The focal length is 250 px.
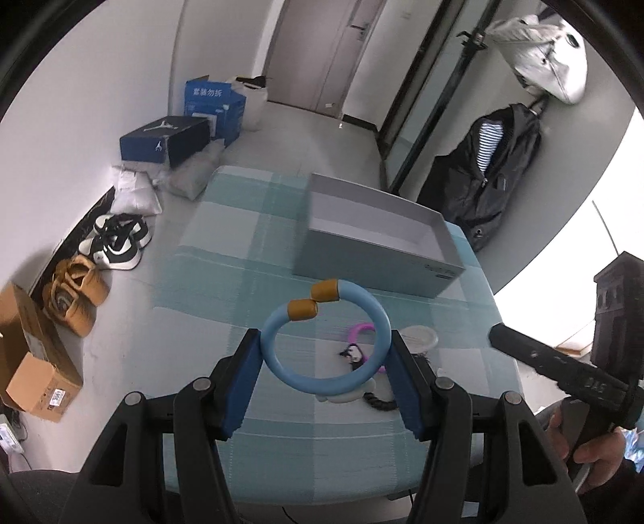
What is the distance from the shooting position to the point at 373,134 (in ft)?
6.747

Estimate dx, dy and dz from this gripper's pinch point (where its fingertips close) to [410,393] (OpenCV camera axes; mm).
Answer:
(30, 5, -57)

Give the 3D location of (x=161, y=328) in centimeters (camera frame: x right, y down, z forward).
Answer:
(-13.1, 4.4, 16.9)

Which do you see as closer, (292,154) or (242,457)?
(242,457)

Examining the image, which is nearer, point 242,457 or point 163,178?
point 242,457

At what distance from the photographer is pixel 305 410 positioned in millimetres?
171

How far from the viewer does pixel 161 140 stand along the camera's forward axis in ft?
2.044

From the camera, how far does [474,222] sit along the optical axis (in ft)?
1.614

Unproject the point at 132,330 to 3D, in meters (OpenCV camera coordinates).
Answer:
(-0.503, 0.147, 0.507)

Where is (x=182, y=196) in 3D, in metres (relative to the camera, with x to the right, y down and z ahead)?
(-0.547, -0.309, 0.827)

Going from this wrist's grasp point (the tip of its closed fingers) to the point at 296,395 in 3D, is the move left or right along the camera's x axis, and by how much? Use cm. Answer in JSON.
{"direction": "left", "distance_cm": 2.0}

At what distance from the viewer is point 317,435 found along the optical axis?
0.161 m

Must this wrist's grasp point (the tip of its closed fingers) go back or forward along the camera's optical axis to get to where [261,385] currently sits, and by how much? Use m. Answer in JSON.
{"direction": "forward", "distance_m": 0.042}

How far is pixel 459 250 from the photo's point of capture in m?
0.373

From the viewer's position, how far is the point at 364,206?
0.291 m

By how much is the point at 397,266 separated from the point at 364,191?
100 mm

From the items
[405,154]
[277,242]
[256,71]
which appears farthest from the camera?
[256,71]

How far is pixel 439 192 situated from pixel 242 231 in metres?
0.505

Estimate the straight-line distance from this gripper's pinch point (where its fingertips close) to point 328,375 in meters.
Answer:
0.080

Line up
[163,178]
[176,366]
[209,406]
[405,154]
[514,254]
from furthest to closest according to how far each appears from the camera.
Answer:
[405,154] > [163,178] > [514,254] > [176,366] > [209,406]

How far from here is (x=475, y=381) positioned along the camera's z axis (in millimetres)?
228

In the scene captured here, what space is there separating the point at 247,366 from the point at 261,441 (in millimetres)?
102

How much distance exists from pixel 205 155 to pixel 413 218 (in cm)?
91.5

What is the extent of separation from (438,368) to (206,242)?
27.3 centimetres

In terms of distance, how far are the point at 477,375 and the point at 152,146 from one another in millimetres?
1042

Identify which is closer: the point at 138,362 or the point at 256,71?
the point at 138,362

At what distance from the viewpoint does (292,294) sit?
23.2 centimetres
